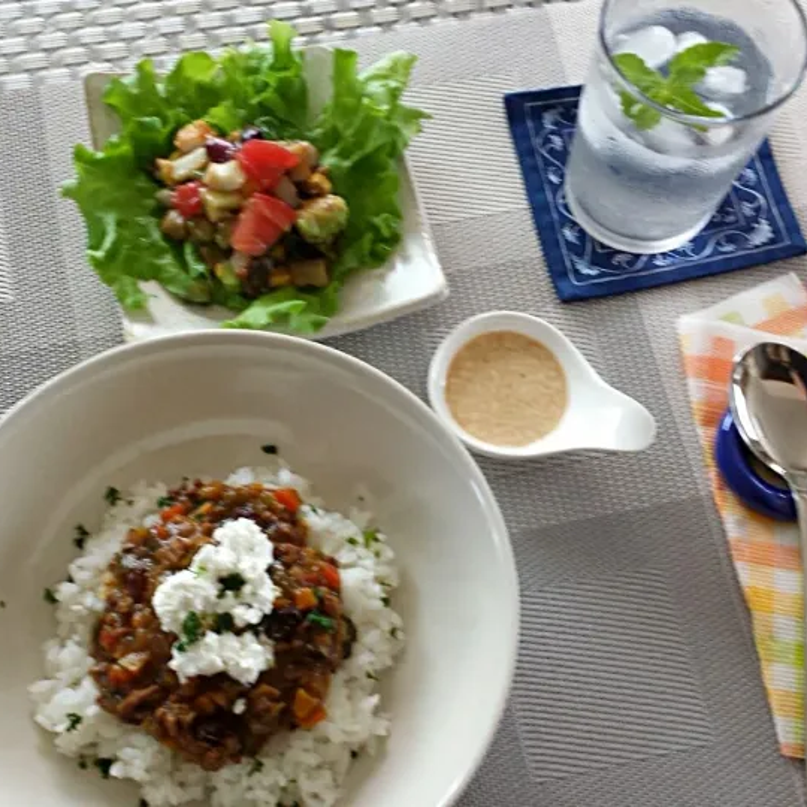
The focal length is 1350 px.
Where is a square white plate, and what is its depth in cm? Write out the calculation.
Pixel: (356, 296)
Edge pixels: (96, 147), (446, 290)
Size in the image = sqrt((446 - 96)**2 + (290 - 147)**2) = 378 px
Real size ~ 14.6 cm
Depth = focal length * real size / size in the image = 1350 * 14.6 / 378 = 52.1 cm
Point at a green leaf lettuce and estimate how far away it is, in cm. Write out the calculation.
Pixel: (230, 106)
Edge pixels: (81, 211), (425, 115)
Size in the image = sqrt((425 - 81)**2 + (211 - 115)**2) = 357 px
Real size ~ 14.3 cm
Depth = focal length * real size / size in the image = 1350 * 14.3 / 357 = 54.1 cm
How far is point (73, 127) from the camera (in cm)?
57.1
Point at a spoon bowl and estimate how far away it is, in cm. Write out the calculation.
Pixel: (583, 395)
Edge pixels: (437, 353), (655, 437)
Size in the image = sqrt((655 - 437)**2 + (437 - 353)**2) = 234 px
Real size ~ 9.0 cm
Depth = focal length * real size / size in the image = 1350 * 9.0 / 234 = 51.9 cm
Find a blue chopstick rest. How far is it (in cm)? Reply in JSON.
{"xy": [780, 493], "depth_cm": 50.7}
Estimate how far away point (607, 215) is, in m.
0.550
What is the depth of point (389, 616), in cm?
45.1
